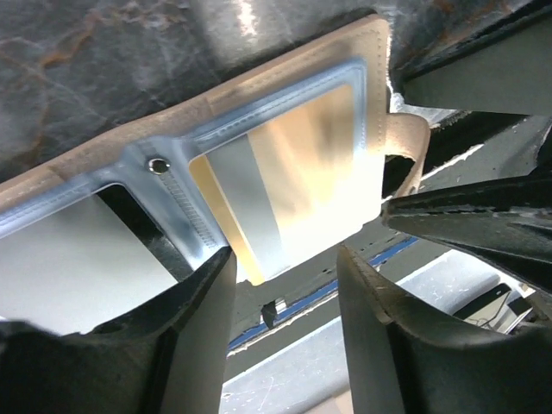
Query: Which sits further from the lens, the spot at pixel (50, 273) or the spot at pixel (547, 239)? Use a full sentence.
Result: Of the two, the spot at pixel (547, 239) and the spot at pixel (50, 273), the farther is the spot at pixel (50, 273).
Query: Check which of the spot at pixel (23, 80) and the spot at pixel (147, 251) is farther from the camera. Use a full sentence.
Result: Of the two, the spot at pixel (23, 80) and the spot at pixel (147, 251), the farther is the spot at pixel (147, 251).
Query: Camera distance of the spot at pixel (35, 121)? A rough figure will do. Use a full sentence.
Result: Looking through the camera, the spot at pixel (35, 121) is about 9 centimeters away.
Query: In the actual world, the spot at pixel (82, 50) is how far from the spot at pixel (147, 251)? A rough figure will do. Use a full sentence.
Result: The straight-line distance between the spot at pixel (82, 50) and the spot at pixel (147, 251) is 7 centimeters.
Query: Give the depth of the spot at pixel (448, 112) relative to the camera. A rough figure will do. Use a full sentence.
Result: The spot at pixel (448, 112) lies at roughly 16 centimeters from the camera.
